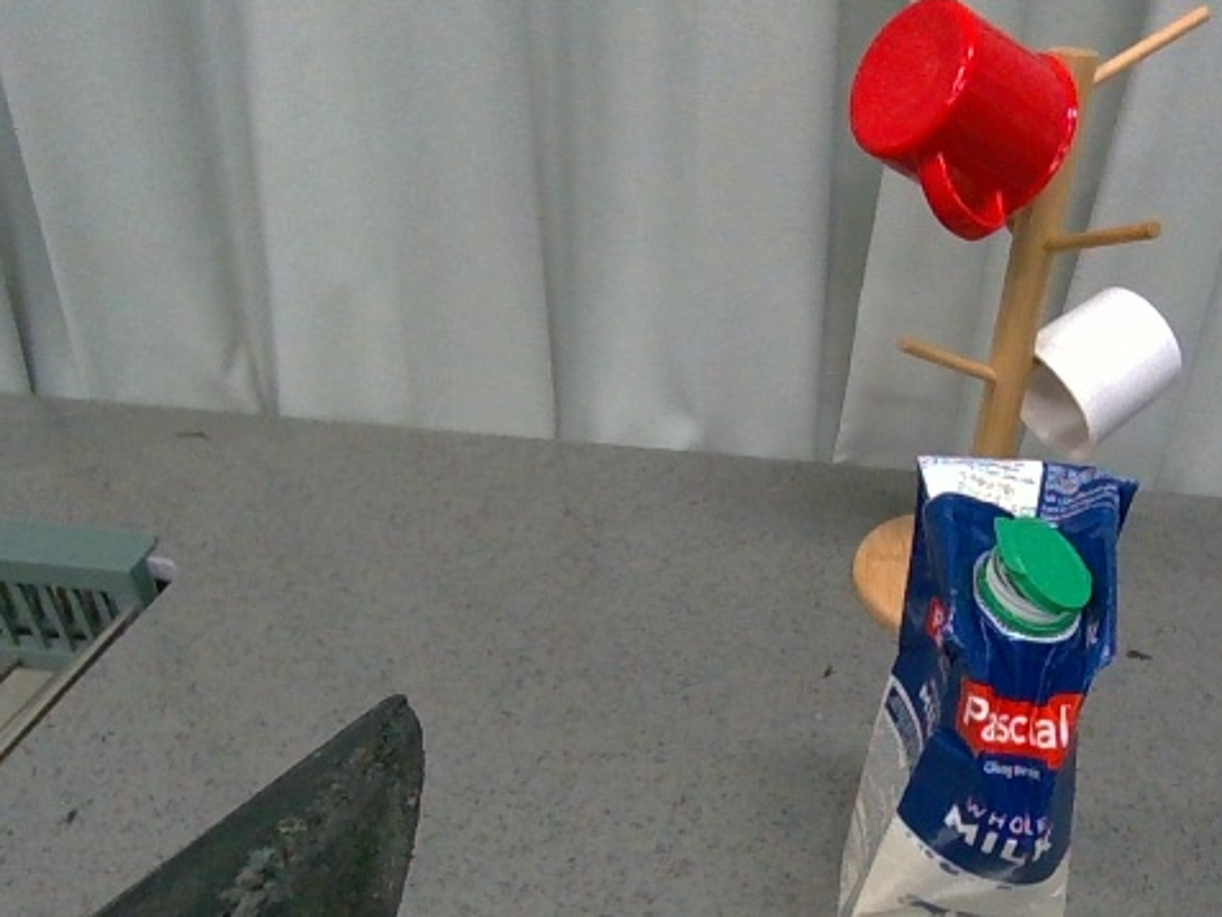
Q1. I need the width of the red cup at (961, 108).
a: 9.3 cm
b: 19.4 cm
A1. a

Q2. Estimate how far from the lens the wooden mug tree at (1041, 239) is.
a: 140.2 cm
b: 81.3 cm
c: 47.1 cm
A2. c

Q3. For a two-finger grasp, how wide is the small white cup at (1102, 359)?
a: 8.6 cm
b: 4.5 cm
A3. a

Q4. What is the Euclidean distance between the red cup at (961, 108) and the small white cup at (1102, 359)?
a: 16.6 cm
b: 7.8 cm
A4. a

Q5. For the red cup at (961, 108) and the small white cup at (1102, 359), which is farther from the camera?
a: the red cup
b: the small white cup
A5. b

